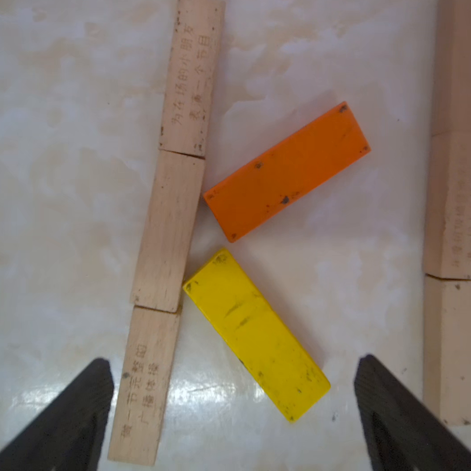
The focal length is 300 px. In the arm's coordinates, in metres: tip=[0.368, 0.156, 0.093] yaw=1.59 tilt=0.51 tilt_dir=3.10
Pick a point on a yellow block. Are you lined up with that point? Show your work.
Yellow block: pixel (221, 290)
Where the gripper would land: (226, 315)
Offset right in the picture ~ -0.003 m
Offset up in the picture ~ 0.012 m
Picture right, in the arm's axes = (cos(yaw), sin(yaw)) = (cos(1.59), sin(1.59)) = (-0.019, 1.000)
Picture up, in the arm's axes = (-sin(yaw), cos(yaw)) = (-1.000, -0.019)
Move = offset right * picture right + offset up * picture up = -0.003 * (-0.019, 1.000) + 0.012 * (-1.000, -0.019) = (-0.012, -0.003) m
Target = tip + move = (0.368, 0.156) + (-0.012, -0.003) = (0.356, 0.153) m
Length of the move = sqrt((-0.012)**2 + (-0.003)**2) = 0.012 m
Lined up (within 0.02 m)? 0.012 < 0.02, so yes
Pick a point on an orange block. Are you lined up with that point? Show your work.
Orange block: pixel (328, 143)
Where the gripper would land: (226, 315)
Offset right in the picture ~ 0.054 m
Offset up in the picture ~ 0.084 m
Picture right, in the arm's axes = (cos(yaw), sin(yaw)) = (cos(1.59), sin(1.59)) = (-0.019, 1.000)
Picture up, in the arm's axes = (-sin(yaw), cos(yaw)) = (-1.000, -0.019)
Move = offset right * picture right + offset up * picture up = 0.054 * (-0.019, 1.000) + 0.084 * (-1.000, -0.019) = (-0.085, 0.052) m
Target = tip + move = (0.368, 0.156) + (-0.085, 0.052) = (0.283, 0.208) m
Length of the move = sqrt((-0.085)**2 + 0.052**2) = 0.100 m
Lined up (within 0.02 m)? 0.100 >= 0.02, so no
